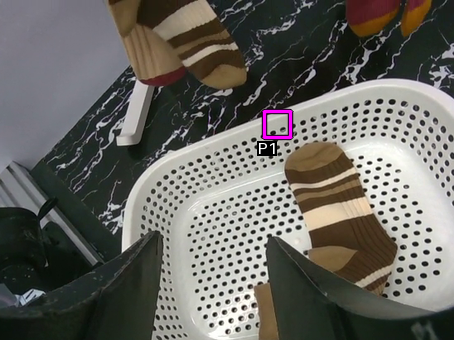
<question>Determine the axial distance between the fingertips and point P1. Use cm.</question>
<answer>Around 21.9 centimeters</answer>
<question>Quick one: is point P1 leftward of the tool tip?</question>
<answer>No</answer>
